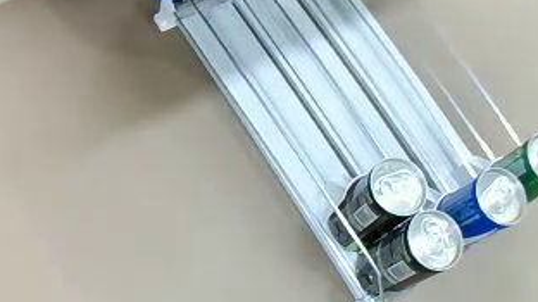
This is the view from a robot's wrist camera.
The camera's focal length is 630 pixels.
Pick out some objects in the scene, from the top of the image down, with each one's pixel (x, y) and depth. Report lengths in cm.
1. black soda can: [394, 190]; 50.0 cm
2. blue soda can: [495, 201]; 50.0 cm
3. black soda can: [428, 244]; 49.4 cm

